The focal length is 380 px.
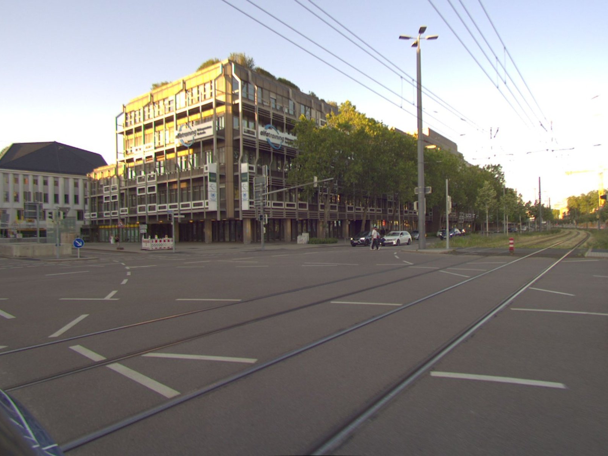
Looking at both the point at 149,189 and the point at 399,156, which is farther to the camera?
the point at 399,156

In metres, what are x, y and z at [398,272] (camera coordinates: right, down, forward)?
(3.34, 1.52, 13.22)

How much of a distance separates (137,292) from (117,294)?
47 centimetres

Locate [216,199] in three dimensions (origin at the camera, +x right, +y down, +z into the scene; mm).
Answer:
(-9726, -3077, 42986)

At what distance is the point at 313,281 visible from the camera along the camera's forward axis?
11.4 m

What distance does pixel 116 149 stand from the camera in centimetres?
5683

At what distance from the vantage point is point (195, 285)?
36.6ft

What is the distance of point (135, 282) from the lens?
482 inches

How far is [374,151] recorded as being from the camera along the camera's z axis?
51330mm

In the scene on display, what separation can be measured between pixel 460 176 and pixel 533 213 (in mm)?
18682

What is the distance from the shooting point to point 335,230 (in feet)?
228

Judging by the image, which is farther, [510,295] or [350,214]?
[350,214]

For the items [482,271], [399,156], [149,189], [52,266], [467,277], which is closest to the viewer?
[467,277]

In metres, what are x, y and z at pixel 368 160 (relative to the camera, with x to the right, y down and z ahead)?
(8.27, -8.29, 47.91)

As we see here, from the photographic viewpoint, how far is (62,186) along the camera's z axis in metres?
76.9

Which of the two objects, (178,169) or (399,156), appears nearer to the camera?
(178,169)

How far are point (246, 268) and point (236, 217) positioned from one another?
28.7 meters

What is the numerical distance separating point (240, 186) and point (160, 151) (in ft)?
45.8

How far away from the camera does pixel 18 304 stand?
8.64m

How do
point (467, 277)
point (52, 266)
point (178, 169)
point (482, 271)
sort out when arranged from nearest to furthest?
point (467, 277)
point (482, 271)
point (52, 266)
point (178, 169)

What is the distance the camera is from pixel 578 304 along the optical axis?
717 cm

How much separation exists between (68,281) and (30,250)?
791 inches

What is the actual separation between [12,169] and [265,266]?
7609 centimetres
